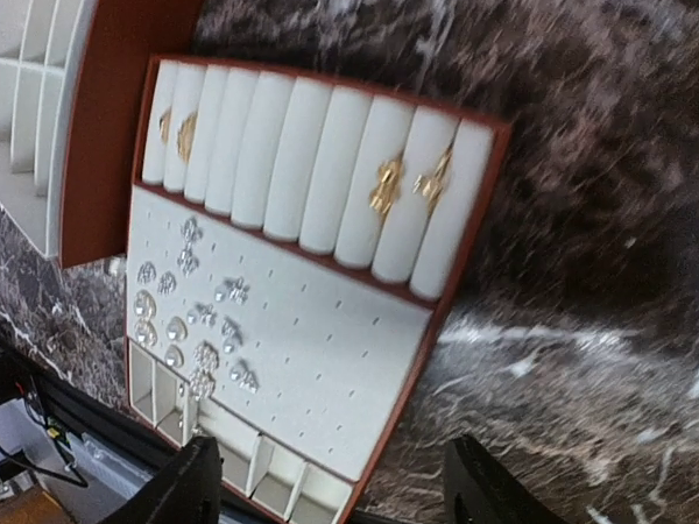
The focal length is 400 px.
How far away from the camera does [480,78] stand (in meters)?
0.12

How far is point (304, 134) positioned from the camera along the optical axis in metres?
0.13

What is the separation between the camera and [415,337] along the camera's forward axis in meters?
0.13

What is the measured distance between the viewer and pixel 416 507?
0.569ft

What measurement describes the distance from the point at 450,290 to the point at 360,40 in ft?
0.32

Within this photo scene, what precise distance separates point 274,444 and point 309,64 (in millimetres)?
167

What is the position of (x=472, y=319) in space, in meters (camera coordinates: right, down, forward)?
(0.046, 0.021, 0.143)

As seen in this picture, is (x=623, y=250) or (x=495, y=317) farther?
(x=495, y=317)

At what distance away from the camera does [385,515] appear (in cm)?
18.3

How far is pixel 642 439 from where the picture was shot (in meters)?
0.12

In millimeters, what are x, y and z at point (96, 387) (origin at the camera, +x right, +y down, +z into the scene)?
(-216, 109, 284)

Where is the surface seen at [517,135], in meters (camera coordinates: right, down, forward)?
(0.057, -0.042, 0.122)

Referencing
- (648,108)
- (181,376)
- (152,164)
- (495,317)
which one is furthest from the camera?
(181,376)

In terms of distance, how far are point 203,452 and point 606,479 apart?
6.35 inches

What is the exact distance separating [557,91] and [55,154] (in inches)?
7.83

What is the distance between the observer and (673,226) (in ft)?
0.34

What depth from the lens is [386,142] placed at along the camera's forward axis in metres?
0.12

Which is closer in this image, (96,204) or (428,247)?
(428,247)

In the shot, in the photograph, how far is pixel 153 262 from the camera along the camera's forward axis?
0.17 metres

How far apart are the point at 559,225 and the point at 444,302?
0.05m

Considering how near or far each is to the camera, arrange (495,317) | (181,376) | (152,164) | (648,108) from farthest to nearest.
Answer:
(181,376) → (152,164) → (495,317) → (648,108)

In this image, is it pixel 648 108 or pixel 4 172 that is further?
pixel 4 172

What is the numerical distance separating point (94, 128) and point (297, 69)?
0.310ft
